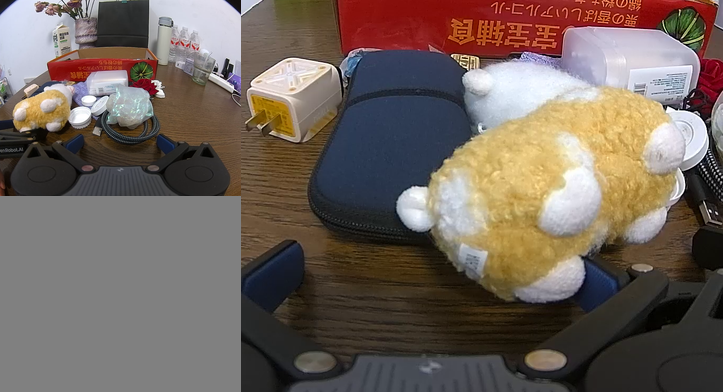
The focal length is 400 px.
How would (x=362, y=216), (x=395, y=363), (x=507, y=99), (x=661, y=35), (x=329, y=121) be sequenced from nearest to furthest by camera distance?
(x=395, y=363)
(x=362, y=216)
(x=507, y=99)
(x=329, y=121)
(x=661, y=35)

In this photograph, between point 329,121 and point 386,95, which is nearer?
point 386,95

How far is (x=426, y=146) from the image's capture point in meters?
0.166

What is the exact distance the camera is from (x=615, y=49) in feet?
0.761

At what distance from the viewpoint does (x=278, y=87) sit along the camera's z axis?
7.49 inches

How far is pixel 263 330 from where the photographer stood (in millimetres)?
66

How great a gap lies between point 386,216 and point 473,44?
0.195 metres

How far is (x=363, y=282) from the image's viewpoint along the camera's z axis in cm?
15.1

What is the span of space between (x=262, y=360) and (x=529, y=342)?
103mm

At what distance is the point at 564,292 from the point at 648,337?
0.051 metres

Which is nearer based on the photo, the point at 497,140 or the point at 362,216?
the point at 497,140

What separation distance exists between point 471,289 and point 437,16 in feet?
0.685

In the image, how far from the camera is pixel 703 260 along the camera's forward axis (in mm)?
159

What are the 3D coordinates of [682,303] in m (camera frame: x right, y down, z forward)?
(0.051, 0.028, 0.087)

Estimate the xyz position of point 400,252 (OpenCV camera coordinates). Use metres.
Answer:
(-0.034, 0.024, 0.164)

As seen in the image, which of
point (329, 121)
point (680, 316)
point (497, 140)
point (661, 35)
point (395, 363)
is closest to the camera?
point (395, 363)

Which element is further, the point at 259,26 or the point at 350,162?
the point at 259,26

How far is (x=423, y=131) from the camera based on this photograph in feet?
0.564

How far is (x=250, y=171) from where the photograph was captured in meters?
0.188

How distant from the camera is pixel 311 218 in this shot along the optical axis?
17.0cm

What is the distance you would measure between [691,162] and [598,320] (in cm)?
14.8

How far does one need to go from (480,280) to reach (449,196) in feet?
0.087

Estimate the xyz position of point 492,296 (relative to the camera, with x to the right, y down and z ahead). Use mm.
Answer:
(5, 40, 153)
